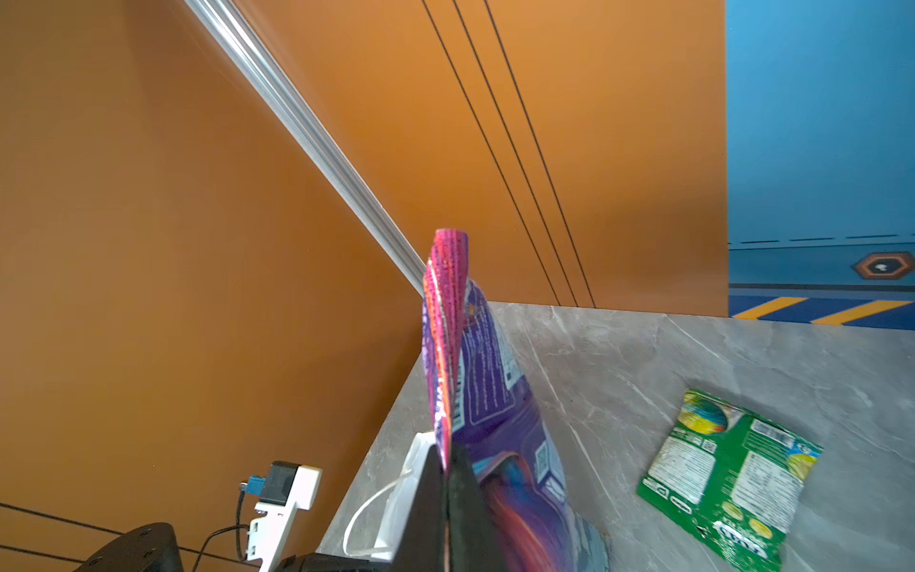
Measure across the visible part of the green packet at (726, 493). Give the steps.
True size: about 15.7 cm
Opposite edges: (702, 541), (764, 418)
Apparent size = sqrt((764 - 702)^2 + (541 - 418)^2) = 138 px
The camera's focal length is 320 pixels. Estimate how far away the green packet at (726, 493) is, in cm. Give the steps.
Depth = focal length * true size / apparent size = 320 * 15.7 / 138 = 36.4 cm
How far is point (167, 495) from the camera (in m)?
0.49
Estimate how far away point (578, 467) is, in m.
0.49
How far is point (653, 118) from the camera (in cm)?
36.8
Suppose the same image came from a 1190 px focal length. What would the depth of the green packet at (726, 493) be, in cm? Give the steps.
Depth = focal length * true size / apparent size = 1190 * 15.7 / 138 = 135.4 cm
